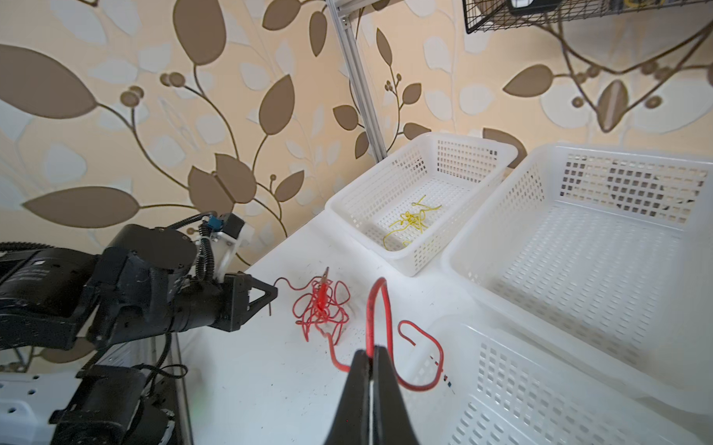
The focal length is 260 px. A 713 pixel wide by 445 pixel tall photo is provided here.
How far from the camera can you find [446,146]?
635mm

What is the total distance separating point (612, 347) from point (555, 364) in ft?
0.480

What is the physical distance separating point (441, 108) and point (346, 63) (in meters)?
0.327

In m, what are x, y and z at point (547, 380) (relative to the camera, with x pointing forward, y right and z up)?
(0.238, 0.178, -0.138)

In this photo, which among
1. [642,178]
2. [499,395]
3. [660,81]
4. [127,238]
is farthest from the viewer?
[642,178]

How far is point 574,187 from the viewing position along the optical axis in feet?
1.504

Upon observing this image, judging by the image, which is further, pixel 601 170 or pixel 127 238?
pixel 601 170

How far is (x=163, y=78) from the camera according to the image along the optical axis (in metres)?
0.542

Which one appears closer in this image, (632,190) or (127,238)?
(127,238)

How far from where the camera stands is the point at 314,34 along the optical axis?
0.682 meters

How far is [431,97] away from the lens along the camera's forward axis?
2.056ft

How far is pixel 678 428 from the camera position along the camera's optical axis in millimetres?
180

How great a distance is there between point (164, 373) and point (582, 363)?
64.3 centimetres

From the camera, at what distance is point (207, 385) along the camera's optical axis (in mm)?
486

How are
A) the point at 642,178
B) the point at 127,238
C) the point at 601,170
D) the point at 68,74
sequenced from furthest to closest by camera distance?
the point at 68,74 > the point at 601,170 > the point at 642,178 > the point at 127,238

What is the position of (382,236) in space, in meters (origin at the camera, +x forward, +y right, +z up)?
(0.594, 0.062, -0.029)

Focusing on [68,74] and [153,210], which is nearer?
[68,74]

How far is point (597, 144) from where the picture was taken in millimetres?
417

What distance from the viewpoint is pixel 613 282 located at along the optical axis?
35.4 centimetres

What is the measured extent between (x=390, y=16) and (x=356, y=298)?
0.594m

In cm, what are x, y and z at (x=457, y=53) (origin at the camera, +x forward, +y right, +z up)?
(51.7, 20.7, 32.7)

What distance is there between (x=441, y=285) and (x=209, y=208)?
574 mm

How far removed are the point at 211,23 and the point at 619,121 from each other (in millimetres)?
778
